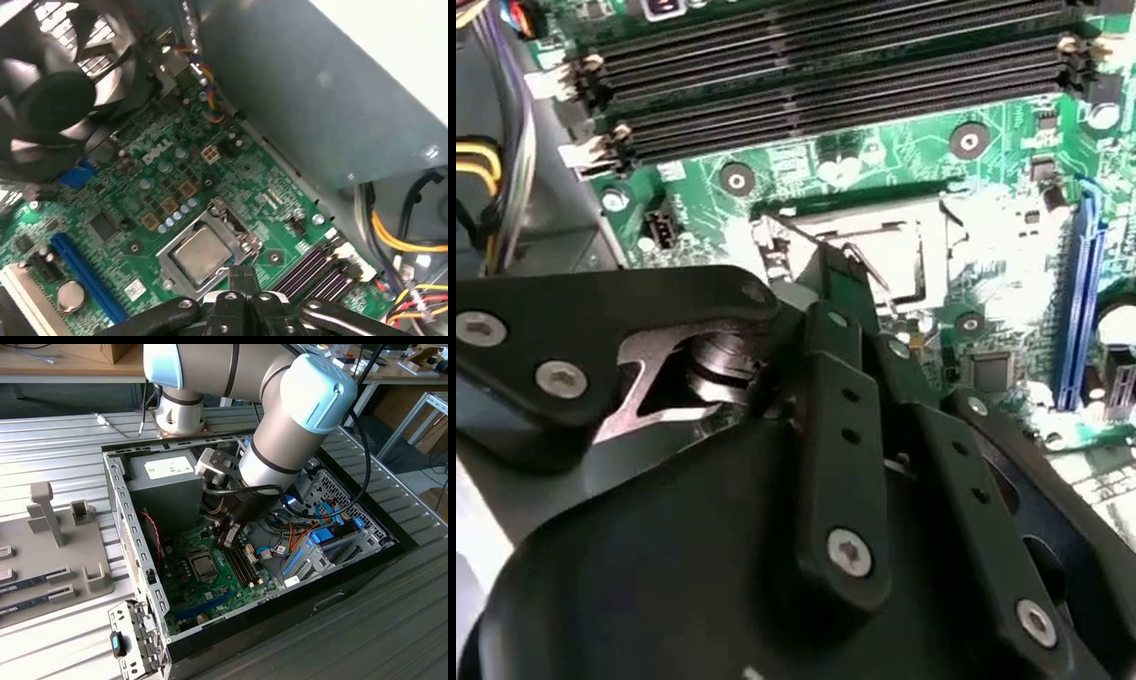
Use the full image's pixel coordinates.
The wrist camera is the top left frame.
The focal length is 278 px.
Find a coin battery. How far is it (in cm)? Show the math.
Location: (68, 295)
Edges: (57, 305), (83, 288)
Size in the image = sqrt((83 - 57)^2 + (305 - 288)^2) = 31 px
Physical size: about 2.2 cm
Distance = focal length * physical size / size in the image = 278 * 2.2 / 31 = 19.7 cm
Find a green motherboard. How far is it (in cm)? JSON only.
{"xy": [175, 175], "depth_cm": 21.8}
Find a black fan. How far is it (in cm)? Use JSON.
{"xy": [50, 90], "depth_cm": 11.5}
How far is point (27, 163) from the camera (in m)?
0.147
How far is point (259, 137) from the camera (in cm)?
22.1
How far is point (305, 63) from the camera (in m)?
0.105
